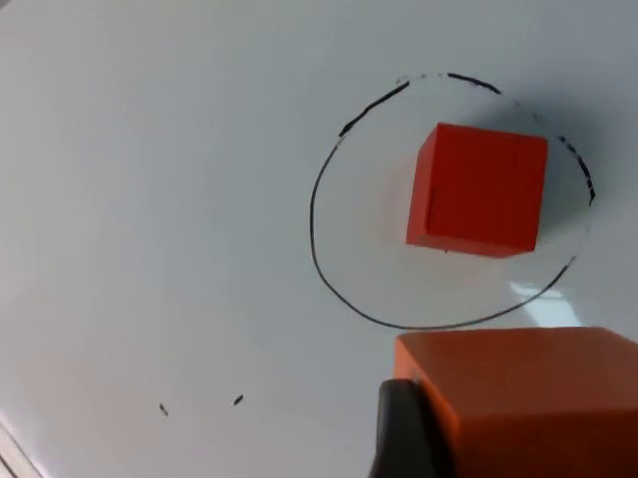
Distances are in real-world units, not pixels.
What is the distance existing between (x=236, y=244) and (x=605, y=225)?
0.634 ft

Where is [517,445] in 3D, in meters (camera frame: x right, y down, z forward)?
(0.031, 0.031, 0.098)

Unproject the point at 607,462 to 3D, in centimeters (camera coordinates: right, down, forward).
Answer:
(4.5, 3.4, 9.8)

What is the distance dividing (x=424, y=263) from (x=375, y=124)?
0.078m

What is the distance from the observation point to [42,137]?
329mm

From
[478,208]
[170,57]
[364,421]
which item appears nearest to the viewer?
[478,208]

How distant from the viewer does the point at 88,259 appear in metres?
0.322

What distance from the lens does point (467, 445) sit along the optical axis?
0.318 feet

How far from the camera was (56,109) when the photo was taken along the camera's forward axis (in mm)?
331

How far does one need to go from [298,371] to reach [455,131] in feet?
0.466

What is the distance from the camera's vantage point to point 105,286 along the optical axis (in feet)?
1.050

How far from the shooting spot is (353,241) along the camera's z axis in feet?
1.051

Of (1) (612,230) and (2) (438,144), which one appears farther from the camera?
(1) (612,230)

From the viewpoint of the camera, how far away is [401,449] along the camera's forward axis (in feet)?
0.282

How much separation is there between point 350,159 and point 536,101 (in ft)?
0.342

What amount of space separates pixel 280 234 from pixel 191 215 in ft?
0.157

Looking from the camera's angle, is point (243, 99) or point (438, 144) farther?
point (243, 99)

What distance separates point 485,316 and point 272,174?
0.134 m

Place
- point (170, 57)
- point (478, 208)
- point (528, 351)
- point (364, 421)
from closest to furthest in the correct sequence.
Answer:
1. point (528, 351)
2. point (478, 208)
3. point (364, 421)
4. point (170, 57)

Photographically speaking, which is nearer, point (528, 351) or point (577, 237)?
point (528, 351)

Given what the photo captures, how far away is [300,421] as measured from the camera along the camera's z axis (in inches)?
12.31

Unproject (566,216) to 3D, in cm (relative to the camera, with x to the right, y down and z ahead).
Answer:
(12.8, -1.8, 32.2)

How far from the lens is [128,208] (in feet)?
1.063
